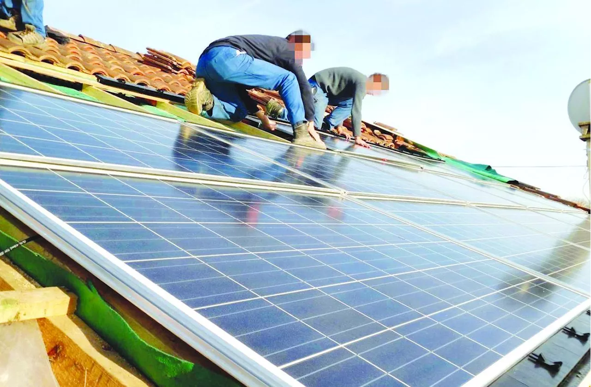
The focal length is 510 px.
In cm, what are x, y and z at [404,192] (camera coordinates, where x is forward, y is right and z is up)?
(560, 119, 2)

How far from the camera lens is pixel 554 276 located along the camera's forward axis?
3.83 m

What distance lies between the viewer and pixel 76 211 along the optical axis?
6.76ft

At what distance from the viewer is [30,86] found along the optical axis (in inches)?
190

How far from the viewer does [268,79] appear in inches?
258

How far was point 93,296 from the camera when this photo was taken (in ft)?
5.94

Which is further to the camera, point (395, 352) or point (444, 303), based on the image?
point (444, 303)

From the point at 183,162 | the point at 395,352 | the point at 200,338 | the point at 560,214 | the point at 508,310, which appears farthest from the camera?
the point at 560,214

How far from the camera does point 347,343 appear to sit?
1729 millimetres

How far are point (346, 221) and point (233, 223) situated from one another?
107 centimetres

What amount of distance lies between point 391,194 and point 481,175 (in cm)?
947

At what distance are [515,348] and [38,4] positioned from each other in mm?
8607

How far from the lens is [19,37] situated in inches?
291

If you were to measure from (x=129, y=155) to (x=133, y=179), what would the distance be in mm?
525

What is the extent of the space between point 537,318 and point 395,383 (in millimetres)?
1472

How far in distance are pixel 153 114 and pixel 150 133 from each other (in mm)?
1164

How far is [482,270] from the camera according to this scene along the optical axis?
327 cm

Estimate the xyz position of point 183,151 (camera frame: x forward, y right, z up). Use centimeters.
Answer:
(397, -87, 33)

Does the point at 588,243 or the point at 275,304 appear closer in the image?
the point at 275,304

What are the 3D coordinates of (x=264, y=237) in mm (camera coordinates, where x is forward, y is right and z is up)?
(2633, -158, -226)

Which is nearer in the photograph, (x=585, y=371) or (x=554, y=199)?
(x=585, y=371)

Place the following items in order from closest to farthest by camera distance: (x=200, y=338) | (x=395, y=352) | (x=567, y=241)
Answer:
(x=200, y=338)
(x=395, y=352)
(x=567, y=241)

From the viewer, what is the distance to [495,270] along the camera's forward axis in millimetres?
3385
